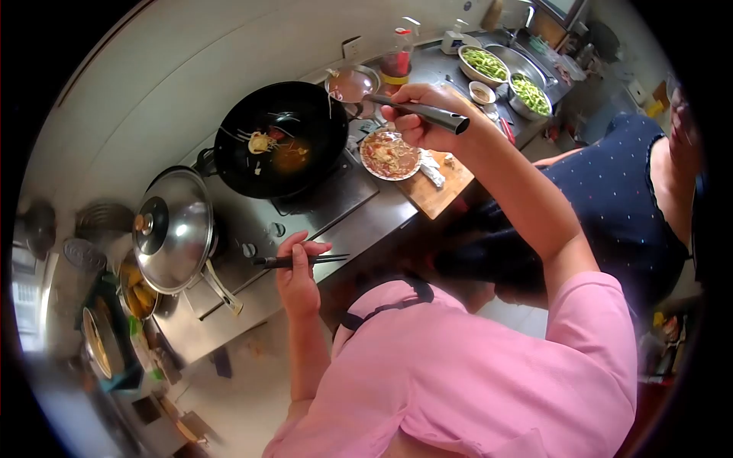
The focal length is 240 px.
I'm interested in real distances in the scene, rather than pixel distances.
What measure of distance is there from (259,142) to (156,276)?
49.3cm

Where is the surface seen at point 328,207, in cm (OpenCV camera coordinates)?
(-6.6, -6.1, 68.6)

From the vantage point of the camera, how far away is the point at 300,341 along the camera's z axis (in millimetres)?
326

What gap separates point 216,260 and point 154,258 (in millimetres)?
241

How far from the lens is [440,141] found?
9.64 inches

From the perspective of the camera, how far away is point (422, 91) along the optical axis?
0.228m

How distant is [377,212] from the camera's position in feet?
2.258

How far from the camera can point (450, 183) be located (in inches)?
26.78

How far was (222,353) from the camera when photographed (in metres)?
1.206

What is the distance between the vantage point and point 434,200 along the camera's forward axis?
66.6 centimetres

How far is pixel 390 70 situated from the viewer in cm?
66.0

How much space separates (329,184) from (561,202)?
1.960ft

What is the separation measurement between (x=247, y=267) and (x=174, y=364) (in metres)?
0.485

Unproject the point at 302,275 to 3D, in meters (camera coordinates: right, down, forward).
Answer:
(-0.067, 0.065, 0.312)

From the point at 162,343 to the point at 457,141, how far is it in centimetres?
102.3

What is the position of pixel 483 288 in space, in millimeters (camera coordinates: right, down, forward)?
(836, 386, 1281)

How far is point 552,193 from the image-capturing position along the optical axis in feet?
0.673
